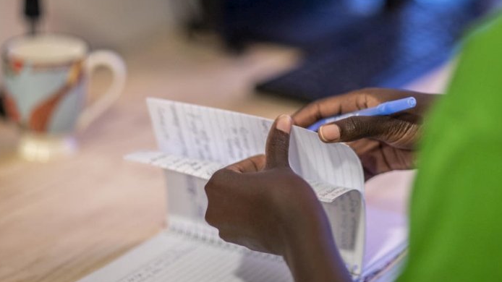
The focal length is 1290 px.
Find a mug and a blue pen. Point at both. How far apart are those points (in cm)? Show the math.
Mug: pixel (53, 90), depth: about 110.2 cm
Blue pen: pixel (372, 110), depth: about 95.9 cm
Gap across the image: about 26.3 cm
Depth gap = 110.2 - 95.9 = 14.3 cm
Straight-line distance = sqrt(gap across the image^2 + depth gap^2) = sqrt(26.3^2 + 14.3^2) = 29.9 cm
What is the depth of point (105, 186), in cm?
107.0
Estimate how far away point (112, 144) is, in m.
1.155
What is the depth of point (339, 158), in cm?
91.1
